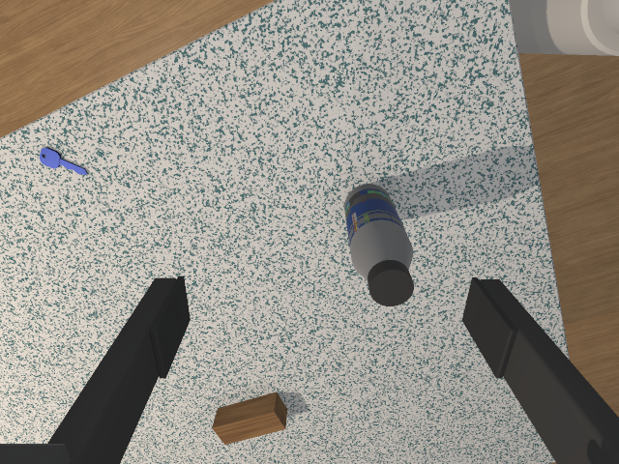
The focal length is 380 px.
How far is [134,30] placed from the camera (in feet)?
3.345

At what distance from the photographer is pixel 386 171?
0.374m

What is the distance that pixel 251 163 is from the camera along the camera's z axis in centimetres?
37.5

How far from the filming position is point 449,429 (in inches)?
21.06

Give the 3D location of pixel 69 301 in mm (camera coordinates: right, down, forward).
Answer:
(-289, 83, 456)

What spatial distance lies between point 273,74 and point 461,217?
23.5cm

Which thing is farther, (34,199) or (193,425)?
(193,425)

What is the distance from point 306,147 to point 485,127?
168 mm

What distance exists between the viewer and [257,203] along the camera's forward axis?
0.393 meters

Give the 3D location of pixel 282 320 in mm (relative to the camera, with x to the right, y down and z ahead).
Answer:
(-32, 107, 459)

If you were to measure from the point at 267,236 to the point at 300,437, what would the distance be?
1.077 feet

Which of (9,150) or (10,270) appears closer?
(9,150)

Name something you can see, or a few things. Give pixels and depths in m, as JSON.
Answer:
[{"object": "bottle", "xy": [379, 245], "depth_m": 0.276}, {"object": "block", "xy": [250, 419], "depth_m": 0.492}, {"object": "key", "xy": [57, 160], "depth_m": 0.376}]

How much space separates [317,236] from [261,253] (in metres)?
0.066

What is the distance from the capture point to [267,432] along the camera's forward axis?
0.502 meters

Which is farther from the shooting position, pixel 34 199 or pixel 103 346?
pixel 103 346

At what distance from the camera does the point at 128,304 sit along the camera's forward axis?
0.455 m

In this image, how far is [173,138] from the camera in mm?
366
